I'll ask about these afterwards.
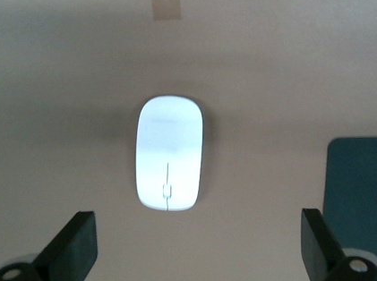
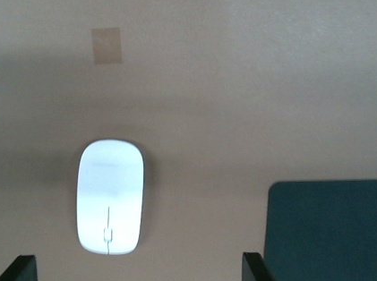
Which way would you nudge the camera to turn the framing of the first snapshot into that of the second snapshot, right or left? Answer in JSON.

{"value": "right"}

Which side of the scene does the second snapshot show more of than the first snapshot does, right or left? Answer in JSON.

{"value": "right"}

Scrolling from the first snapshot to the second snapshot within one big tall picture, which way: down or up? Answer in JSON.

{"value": "up"}

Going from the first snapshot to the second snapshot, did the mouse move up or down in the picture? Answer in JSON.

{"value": "down"}

